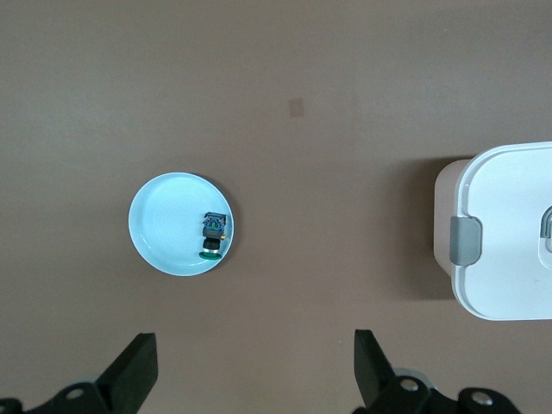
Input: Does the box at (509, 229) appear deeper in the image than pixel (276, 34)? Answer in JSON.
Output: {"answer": false}
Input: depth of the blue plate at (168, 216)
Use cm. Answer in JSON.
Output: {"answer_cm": 59.2}
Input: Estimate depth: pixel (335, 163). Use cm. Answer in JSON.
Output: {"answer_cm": 56.9}
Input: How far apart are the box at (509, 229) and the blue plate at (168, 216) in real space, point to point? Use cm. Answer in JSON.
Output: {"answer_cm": 51.9}
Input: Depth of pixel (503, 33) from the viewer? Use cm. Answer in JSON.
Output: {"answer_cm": 52.6}
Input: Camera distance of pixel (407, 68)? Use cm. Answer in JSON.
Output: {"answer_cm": 54.0}
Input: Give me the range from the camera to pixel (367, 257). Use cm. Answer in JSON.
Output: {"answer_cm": 59.6}
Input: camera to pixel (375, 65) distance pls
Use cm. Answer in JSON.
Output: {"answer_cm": 54.0}
